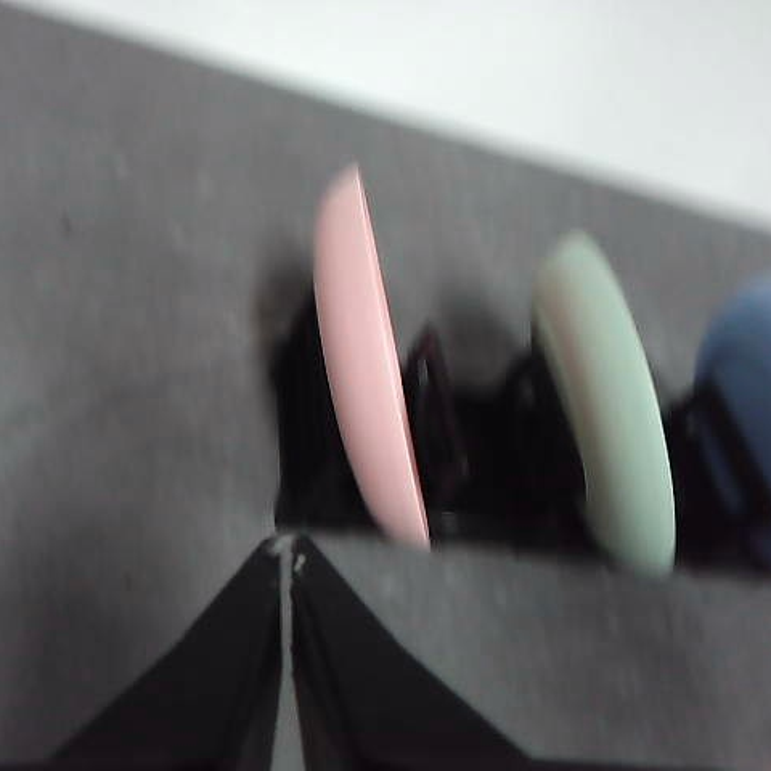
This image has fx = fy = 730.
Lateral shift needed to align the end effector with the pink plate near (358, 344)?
2.9 centimetres right
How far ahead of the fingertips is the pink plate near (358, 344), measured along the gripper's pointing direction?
18.1 centimetres
